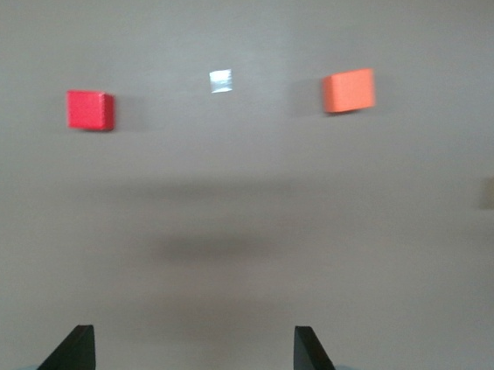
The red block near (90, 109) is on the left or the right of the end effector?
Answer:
left
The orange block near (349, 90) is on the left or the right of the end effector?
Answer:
right
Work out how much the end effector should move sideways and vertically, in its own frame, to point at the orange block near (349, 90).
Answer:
right by 18.4 cm / up by 18.9 cm
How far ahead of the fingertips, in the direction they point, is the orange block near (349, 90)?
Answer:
around 29.8 cm
